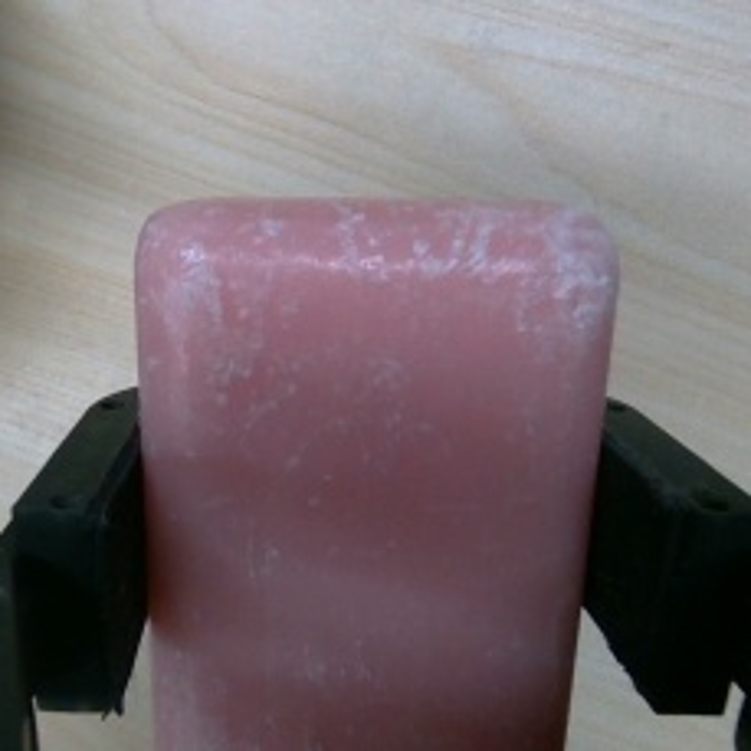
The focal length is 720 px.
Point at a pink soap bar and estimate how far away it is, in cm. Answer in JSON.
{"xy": [375, 336], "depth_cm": 7.1}
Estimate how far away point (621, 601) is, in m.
0.079
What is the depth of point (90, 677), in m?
0.073
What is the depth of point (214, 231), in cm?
7.1
